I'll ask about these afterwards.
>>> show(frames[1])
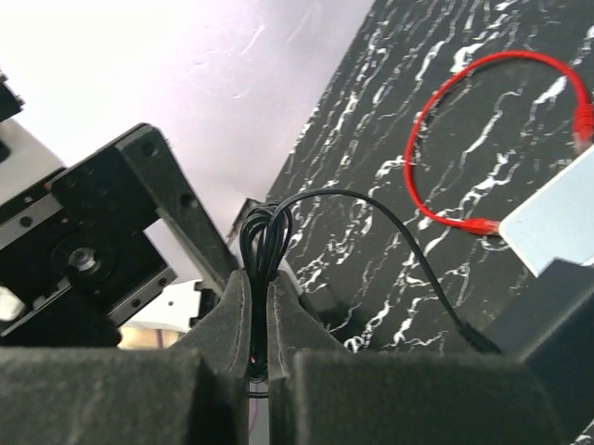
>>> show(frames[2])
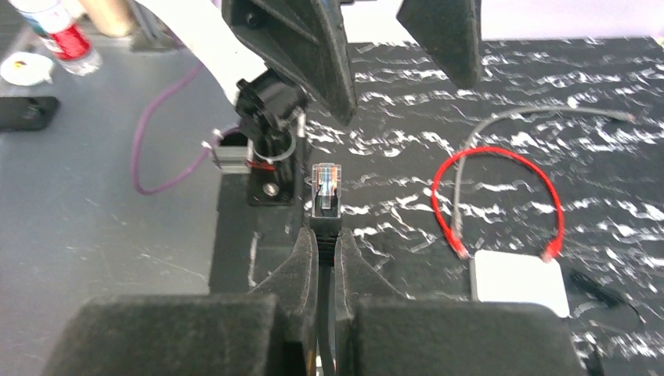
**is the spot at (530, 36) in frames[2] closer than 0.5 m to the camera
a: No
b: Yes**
a

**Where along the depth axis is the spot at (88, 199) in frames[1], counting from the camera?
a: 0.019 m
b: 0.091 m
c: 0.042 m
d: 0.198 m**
d

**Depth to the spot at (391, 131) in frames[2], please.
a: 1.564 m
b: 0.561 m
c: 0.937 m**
b

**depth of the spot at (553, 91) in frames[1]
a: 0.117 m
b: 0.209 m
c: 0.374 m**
c

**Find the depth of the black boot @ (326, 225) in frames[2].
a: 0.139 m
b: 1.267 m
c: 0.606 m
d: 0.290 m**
a

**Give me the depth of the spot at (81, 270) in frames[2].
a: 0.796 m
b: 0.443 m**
b

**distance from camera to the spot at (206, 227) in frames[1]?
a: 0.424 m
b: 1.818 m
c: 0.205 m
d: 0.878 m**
c

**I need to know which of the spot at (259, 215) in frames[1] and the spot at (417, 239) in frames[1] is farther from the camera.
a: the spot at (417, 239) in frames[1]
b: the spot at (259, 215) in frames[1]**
a

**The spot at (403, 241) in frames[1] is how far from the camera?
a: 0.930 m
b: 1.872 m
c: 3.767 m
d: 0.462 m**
d

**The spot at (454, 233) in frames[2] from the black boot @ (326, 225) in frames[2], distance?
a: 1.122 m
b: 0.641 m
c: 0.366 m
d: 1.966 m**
c

